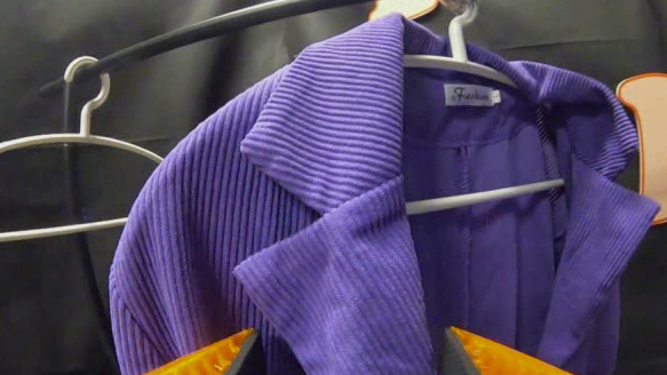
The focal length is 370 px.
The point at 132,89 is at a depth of 506mm.
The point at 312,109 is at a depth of 140mm.
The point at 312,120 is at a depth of 138mm.
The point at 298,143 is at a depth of 132mm.
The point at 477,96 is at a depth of 212mm.
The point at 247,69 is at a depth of 716mm.
